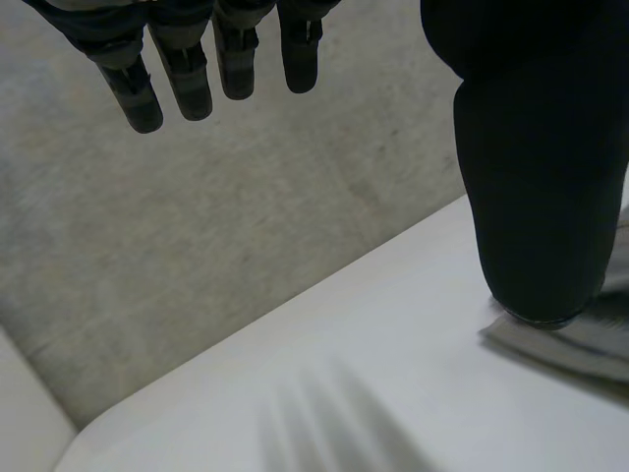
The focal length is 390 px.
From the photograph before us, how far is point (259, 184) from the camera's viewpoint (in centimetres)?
65.0

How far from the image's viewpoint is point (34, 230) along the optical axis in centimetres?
57.5

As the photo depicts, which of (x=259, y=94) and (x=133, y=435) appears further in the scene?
(x=259, y=94)

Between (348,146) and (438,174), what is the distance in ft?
0.608

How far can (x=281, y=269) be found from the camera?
0.668m

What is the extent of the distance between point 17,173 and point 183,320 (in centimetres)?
32.8

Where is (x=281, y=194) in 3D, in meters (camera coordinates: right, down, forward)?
(-0.058, -0.077, 0.660)

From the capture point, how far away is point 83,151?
1.914 feet

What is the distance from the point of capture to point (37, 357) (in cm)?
58.8

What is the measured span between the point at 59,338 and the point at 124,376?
0.114m

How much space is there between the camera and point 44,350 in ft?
1.934

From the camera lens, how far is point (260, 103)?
641 millimetres

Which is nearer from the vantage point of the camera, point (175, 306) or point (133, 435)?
point (133, 435)

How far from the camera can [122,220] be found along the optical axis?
603 mm

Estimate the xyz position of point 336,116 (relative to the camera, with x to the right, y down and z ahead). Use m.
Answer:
(0.037, -0.214, 0.673)

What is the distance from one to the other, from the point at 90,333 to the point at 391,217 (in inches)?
21.24

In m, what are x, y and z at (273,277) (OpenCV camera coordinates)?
(-0.072, 0.066, 0.666)

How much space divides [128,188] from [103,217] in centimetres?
5.9

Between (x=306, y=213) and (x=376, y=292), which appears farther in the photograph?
(x=306, y=213)

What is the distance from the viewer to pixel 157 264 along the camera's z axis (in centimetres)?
62.0
